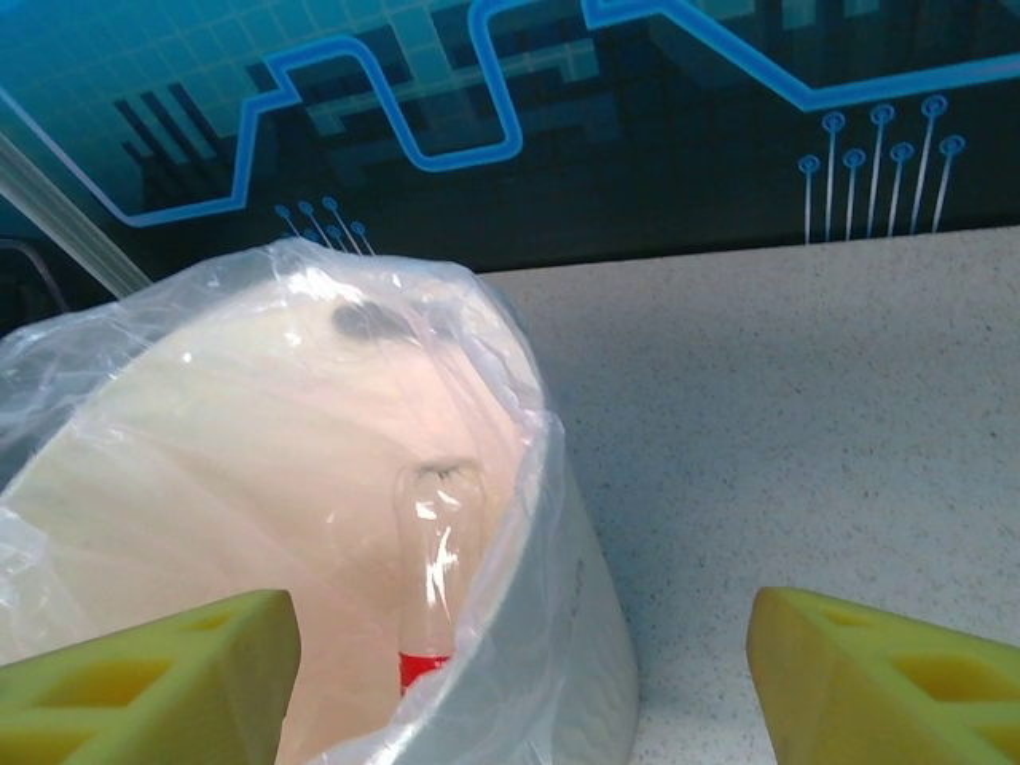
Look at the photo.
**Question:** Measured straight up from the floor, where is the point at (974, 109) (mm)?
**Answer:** 115 mm

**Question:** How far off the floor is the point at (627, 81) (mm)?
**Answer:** 193 mm

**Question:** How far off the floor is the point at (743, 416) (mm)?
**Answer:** 0 mm

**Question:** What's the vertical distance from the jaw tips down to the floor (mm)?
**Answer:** 372 mm

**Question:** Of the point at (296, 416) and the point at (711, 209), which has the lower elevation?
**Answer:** the point at (711, 209)

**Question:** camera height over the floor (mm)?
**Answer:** 461 mm

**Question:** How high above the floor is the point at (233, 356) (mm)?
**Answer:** 279 mm

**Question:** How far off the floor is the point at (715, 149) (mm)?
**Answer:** 115 mm

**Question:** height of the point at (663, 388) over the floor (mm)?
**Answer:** 0 mm

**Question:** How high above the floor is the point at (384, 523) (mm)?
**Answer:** 123 mm

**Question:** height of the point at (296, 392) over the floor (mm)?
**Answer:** 243 mm

